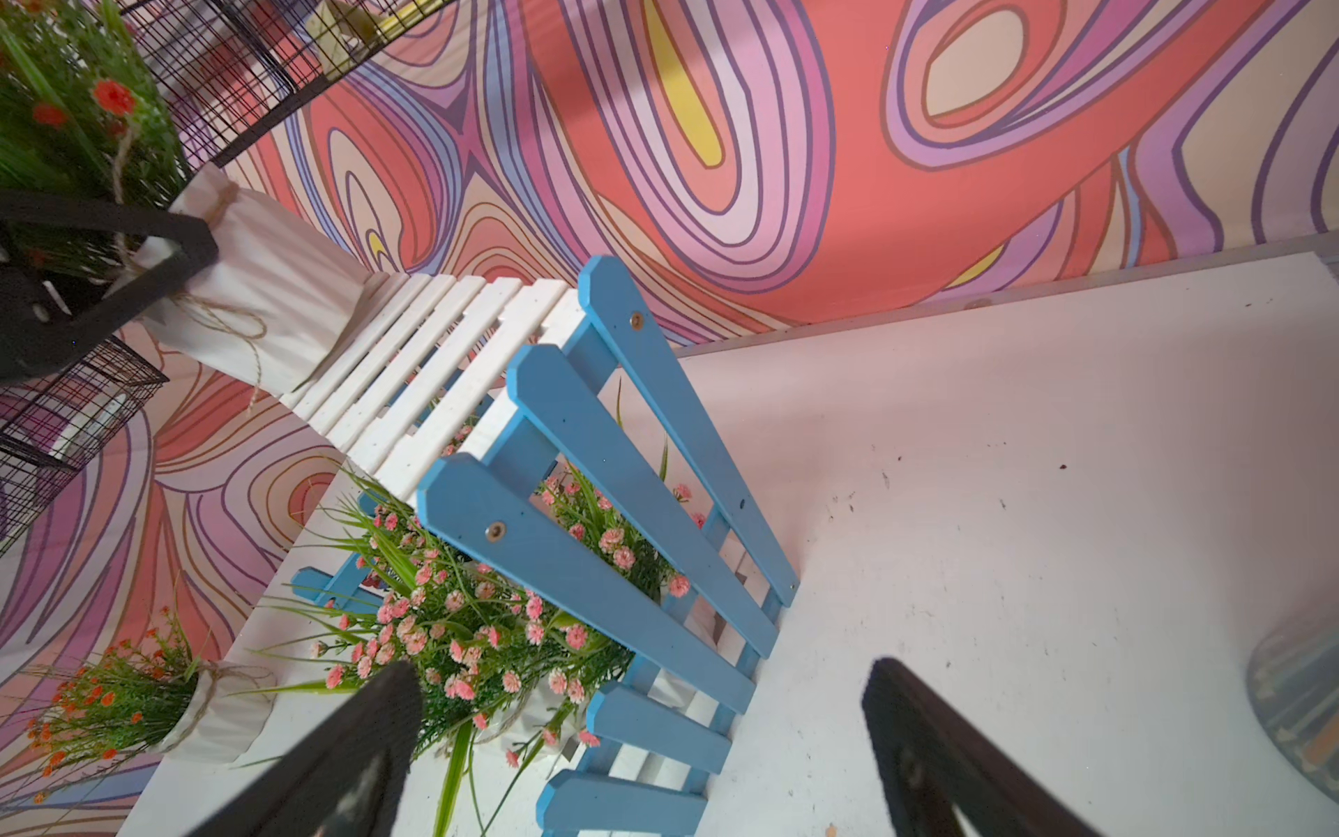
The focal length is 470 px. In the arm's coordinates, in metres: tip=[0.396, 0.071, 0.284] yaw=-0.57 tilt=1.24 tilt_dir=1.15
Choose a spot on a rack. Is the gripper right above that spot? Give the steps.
Rack: at (602, 464)
Going straight down, the gripper lands at: (835, 814)
Offset right in the picture ≈ -0.029 m
Offset up in the picture ≈ 0.077 m
Picture right, in the arm's axes = (cos(yaw), sin(yaw)) = (cos(-0.57), sin(-0.57)) = (0.842, -0.540)
Picture up, in the arm's axes = (-sin(yaw), cos(yaw)) = (0.540, 0.842)
Move = offset right × picture right + offset up × picture up = -0.029 × (0.842, -0.540) + 0.077 × (0.540, 0.842) = (0.017, 0.080) m
Target = tip + move = (0.396, 0.071) + (0.017, 0.080) = (0.413, 0.151) m
Length of the move = √(0.017² + 0.080²) = 0.082 m
Lined up (within 0.02 m)? 0.082 ≥ 0.02, so no
